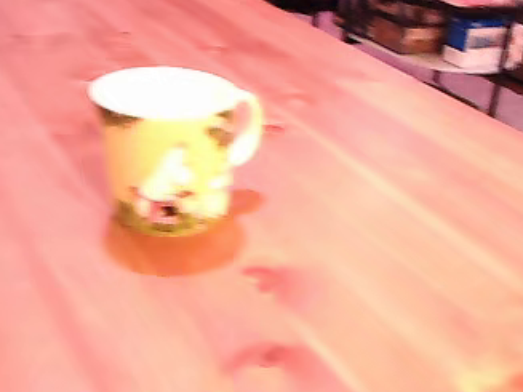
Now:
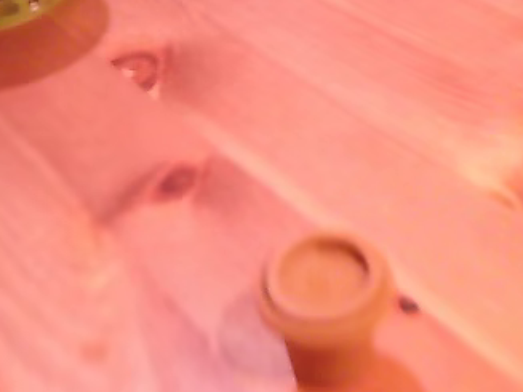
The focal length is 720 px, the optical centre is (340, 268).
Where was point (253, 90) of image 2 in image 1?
[332, 305]
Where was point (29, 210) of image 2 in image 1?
[182, 355]
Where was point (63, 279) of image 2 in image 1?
out of view
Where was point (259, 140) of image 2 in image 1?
[331, 338]
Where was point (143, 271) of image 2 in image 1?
out of view
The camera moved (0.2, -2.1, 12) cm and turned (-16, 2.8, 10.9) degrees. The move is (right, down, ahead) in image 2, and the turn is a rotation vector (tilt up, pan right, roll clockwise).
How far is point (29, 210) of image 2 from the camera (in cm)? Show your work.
Same point in image 1: (182, 355)
Lens distortion: small
With the camera's turn undone = (182, 355) rotated by (16, -2.8, -10.9) degrees = (145, 186)
Shift in x = 145 - 29 = 116 px
Pixels from centre = 145 - 340 = -195 px
Depth = (focal length * move right - pixels from centre * move ahead) / shift = (720 * 0.2 - (-195) * 12) / 116 = (144 - (-2340)) / 116 = 2484 / 116 = 21.4 cm
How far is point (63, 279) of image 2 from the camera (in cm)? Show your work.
Same point in image 1: out of view, so can't triangulate
Depth ≈ 19.6 cm
